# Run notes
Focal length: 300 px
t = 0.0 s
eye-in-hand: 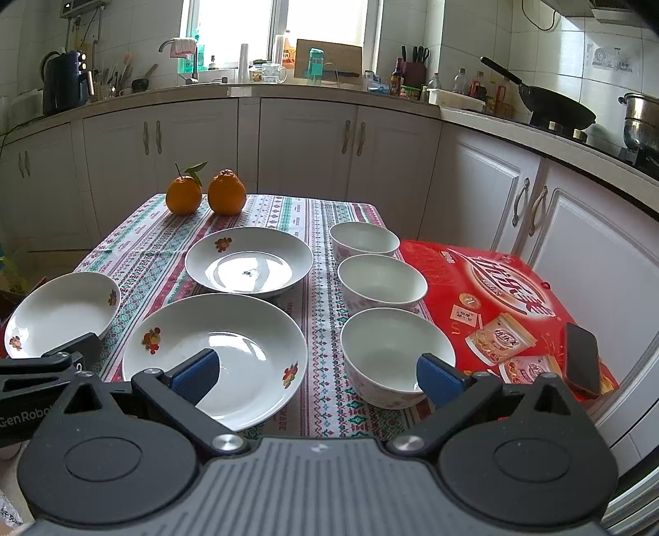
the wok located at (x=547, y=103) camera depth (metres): 0.638
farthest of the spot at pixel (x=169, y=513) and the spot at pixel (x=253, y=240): spot at pixel (x=253, y=240)
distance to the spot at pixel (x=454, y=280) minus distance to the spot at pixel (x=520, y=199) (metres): -0.190
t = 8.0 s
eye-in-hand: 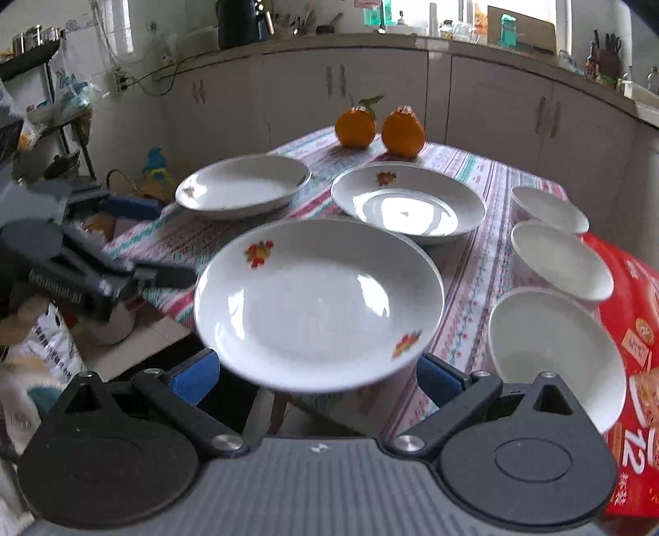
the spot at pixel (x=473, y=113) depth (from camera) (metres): 0.874
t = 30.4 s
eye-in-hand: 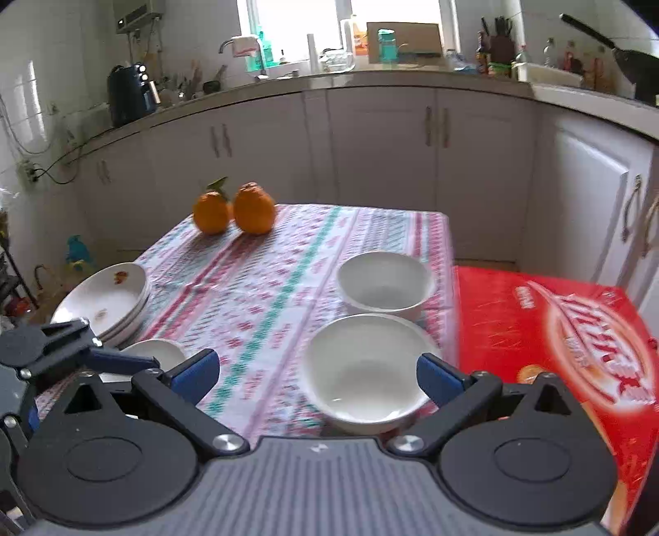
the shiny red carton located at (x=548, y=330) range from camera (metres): 0.293
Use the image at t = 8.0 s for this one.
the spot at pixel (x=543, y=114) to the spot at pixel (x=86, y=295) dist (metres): 1.222
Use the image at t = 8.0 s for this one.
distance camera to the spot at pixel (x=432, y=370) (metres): 0.113
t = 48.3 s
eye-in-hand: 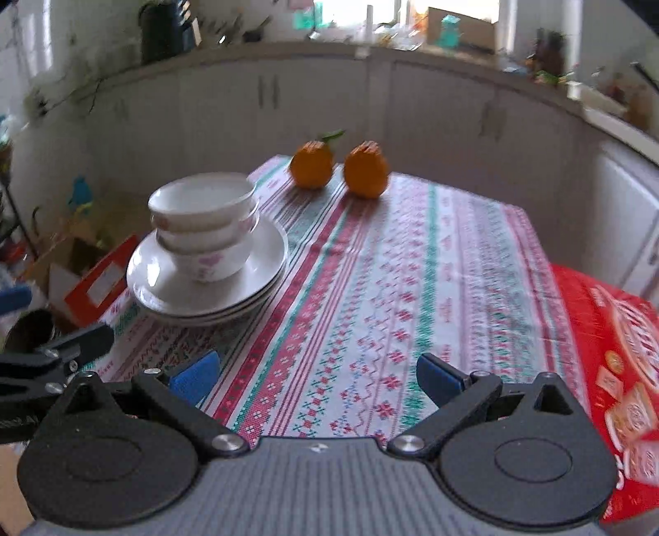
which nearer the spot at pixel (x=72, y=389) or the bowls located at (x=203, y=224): spot at pixel (x=72, y=389)
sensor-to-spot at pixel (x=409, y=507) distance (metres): 0.037
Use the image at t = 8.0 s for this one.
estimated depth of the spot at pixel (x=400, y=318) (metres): 0.218
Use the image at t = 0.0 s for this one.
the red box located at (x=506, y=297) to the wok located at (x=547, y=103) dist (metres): 0.734
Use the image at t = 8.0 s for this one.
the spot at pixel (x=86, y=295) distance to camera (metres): 0.103
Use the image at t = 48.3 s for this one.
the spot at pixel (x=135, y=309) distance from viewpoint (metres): 0.306
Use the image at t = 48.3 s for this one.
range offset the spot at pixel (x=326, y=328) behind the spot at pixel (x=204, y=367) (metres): 0.186
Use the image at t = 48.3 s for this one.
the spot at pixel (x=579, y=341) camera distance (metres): 0.292
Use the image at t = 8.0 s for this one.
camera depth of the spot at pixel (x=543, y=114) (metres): 0.721
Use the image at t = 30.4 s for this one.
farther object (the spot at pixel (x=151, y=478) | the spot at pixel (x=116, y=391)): spot at pixel (x=116, y=391)
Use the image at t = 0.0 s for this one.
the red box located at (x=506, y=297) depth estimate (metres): 0.470
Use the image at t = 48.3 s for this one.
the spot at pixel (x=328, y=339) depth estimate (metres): 0.292
